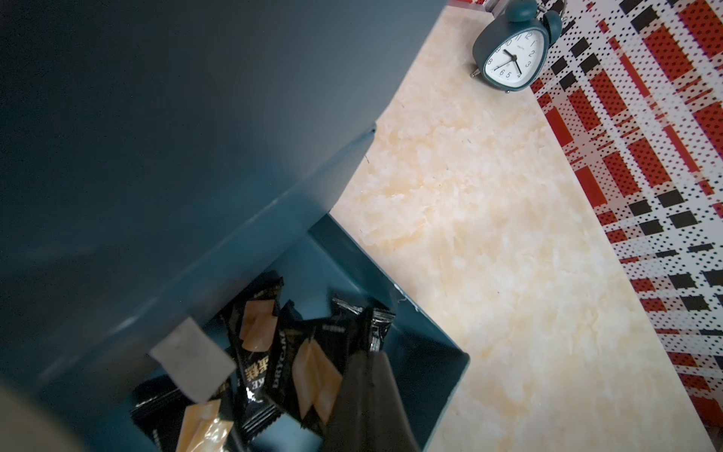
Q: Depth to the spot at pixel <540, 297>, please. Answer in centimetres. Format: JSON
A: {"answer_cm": 30.0}
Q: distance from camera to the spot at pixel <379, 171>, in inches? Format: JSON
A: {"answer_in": 10.7}
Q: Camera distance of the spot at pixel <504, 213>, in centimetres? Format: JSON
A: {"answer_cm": 32.2}
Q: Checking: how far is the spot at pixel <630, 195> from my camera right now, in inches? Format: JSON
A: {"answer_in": 15.8}
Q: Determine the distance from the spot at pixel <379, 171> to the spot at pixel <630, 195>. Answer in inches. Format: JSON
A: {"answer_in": 16.7}
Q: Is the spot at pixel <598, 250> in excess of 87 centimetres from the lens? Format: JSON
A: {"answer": false}
